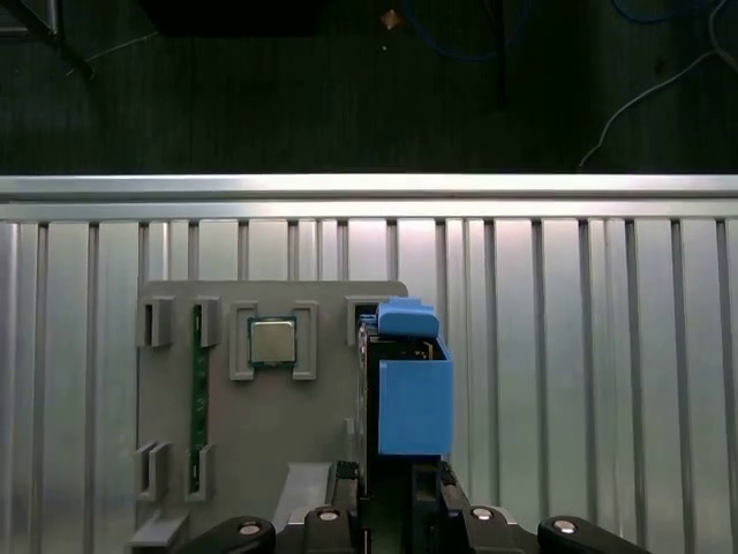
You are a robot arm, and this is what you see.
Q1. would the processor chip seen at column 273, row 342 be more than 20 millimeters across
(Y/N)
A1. Y.

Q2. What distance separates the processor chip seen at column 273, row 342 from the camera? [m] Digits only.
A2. 0.340

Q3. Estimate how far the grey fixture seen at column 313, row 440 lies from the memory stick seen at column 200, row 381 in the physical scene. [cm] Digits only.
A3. 9.6

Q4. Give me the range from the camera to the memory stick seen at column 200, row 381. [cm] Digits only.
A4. 33.4

